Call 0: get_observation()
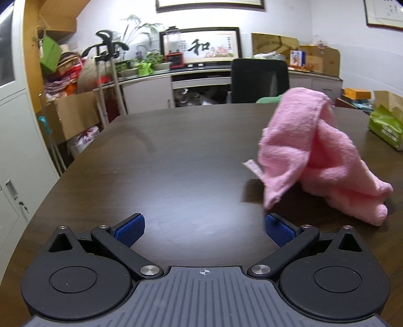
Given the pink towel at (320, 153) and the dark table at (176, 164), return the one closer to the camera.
the pink towel
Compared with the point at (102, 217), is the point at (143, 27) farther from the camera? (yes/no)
yes
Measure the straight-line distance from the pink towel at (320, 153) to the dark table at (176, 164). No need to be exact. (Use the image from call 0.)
20 cm
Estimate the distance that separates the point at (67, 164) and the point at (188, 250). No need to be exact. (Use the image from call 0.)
164 cm
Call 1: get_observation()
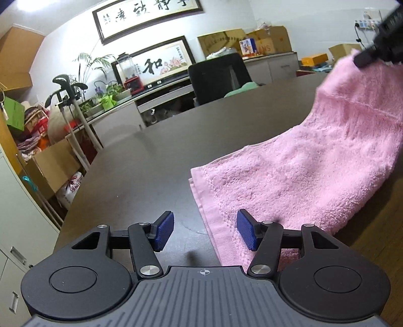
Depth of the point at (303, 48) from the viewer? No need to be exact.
140 cm
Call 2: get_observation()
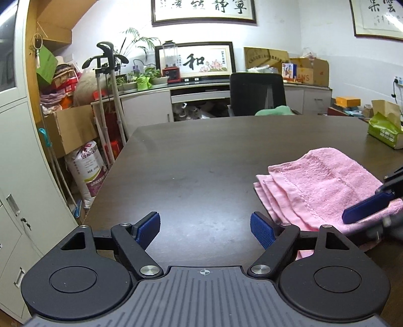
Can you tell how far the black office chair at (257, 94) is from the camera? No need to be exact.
133 cm
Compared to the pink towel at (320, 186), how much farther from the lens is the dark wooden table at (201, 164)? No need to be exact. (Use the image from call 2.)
12 cm
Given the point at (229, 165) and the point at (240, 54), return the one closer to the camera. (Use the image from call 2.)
the point at (229, 165)
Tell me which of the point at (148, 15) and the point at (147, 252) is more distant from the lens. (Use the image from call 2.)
the point at (148, 15)
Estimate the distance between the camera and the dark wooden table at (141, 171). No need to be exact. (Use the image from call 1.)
32 cm
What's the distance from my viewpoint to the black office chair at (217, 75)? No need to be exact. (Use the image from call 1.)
128 cm
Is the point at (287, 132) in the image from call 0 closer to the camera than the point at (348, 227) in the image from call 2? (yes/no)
no
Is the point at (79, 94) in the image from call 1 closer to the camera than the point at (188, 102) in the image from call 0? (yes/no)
yes
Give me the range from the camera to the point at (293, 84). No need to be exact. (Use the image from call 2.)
148 cm
